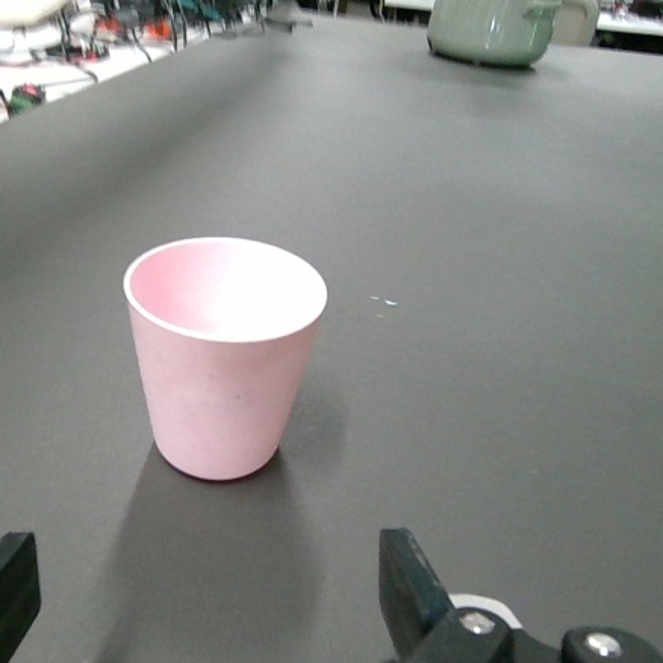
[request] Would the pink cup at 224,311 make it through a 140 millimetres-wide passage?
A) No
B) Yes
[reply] B
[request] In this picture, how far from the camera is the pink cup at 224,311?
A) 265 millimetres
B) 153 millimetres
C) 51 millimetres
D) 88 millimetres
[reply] A
